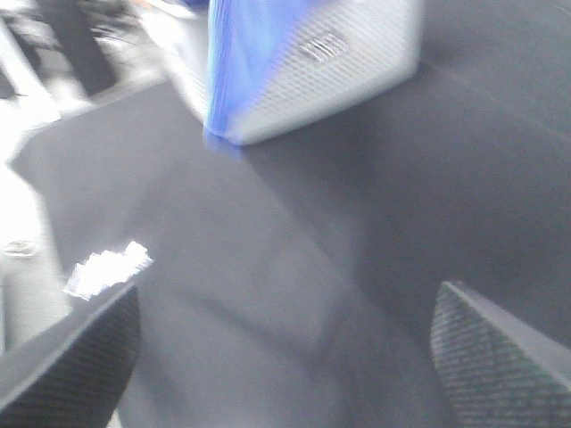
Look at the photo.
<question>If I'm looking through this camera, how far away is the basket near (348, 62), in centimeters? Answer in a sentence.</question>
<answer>Measured from the camera, the basket near (348, 62) is 55.5 centimeters away.</answer>
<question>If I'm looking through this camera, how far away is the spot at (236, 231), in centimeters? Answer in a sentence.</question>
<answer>Measured from the camera, the spot at (236, 231) is 46.4 centimeters away.</answer>
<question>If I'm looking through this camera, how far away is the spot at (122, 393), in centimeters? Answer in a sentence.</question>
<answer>Measured from the camera, the spot at (122, 393) is 11.0 centimeters away.</answer>
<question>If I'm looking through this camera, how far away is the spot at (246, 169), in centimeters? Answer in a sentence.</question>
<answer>Measured from the camera, the spot at (246, 169) is 52.0 centimeters away.</answer>
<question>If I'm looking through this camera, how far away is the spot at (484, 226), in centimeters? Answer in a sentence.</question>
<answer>Measured from the camera, the spot at (484, 226) is 42.8 centimeters away.</answer>
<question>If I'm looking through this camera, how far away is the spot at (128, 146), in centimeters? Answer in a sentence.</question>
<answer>Measured from the camera, the spot at (128, 146) is 58.0 centimeters away.</answer>
